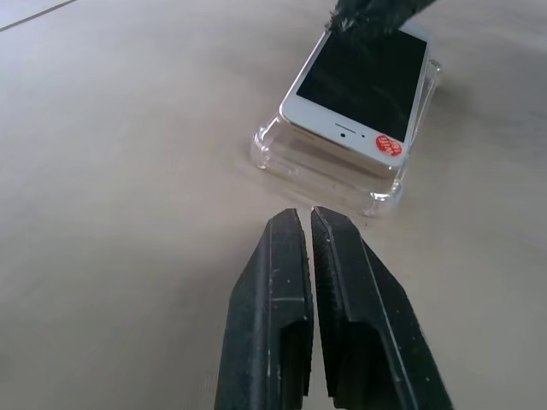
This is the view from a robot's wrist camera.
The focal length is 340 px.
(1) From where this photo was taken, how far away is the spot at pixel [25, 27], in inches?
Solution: About 6.7 inches.
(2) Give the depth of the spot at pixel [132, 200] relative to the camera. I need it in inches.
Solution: About 4.4 inches.
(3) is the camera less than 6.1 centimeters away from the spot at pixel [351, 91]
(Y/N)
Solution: N.
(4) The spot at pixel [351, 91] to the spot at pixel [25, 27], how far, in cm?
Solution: About 16.8 centimeters.
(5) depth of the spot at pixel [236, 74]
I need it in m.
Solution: About 0.167 meters.
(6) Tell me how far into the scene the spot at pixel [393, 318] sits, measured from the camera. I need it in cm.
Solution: About 5.8 centimeters.
